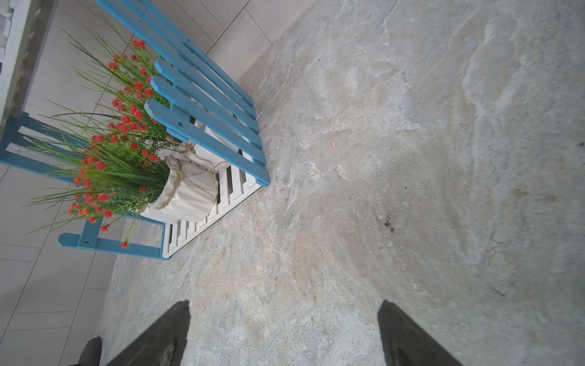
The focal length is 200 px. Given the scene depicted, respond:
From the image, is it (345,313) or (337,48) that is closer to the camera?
(345,313)

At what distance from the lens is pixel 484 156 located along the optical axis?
0.532ft

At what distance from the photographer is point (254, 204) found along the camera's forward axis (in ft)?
1.053

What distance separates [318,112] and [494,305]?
9.98 inches

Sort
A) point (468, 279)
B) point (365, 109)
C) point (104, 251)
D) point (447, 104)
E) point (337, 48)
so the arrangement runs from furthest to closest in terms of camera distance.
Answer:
1. point (104, 251)
2. point (337, 48)
3. point (365, 109)
4. point (447, 104)
5. point (468, 279)

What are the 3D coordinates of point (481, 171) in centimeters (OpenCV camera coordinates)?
(15.6, -1.6, 16.1)

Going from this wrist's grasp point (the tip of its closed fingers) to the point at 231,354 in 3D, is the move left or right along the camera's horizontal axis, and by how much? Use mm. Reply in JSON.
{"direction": "left", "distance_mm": 67}

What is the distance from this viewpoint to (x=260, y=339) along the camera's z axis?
0.239 meters

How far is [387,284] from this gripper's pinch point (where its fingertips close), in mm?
123

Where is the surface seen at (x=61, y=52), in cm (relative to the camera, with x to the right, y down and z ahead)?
(-48.0, -28.5, 44.1)

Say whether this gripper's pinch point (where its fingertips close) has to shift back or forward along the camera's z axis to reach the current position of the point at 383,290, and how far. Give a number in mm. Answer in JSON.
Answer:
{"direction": "forward", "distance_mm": 82}

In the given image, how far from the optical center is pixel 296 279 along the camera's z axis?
234 millimetres

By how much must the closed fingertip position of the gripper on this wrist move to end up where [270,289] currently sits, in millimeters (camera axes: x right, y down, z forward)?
(-17, 61, 157)

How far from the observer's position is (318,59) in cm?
33.1

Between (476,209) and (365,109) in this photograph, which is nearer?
(476,209)

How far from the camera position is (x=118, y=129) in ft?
0.842

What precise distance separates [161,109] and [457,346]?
30.5 centimetres

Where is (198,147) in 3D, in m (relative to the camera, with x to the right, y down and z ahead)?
(-0.132, -0.065, 0.319)

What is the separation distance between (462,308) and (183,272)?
1.332ft

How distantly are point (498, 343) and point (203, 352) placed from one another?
0.322m

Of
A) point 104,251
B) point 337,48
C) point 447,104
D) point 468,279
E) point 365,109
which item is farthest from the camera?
point 104,251

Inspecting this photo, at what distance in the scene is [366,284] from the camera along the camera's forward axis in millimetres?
187

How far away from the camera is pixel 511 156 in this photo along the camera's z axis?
0.152 m

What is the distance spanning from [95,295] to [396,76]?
3.210 feet

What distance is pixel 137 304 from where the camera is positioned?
1.533ft

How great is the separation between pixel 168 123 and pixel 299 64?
0.256 metres

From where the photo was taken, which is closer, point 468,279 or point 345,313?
point 468,279
